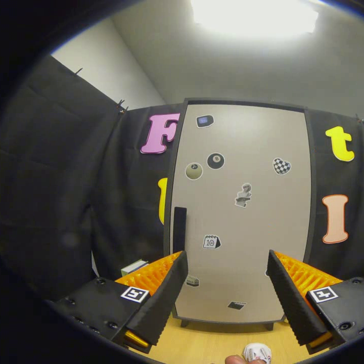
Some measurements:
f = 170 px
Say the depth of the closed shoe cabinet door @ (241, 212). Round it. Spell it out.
thirty-five centimetres

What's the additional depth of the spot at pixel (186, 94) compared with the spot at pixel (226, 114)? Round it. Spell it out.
one hundred fifty centimetres

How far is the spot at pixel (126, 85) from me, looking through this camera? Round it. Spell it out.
one hundred thirty-four centimetres

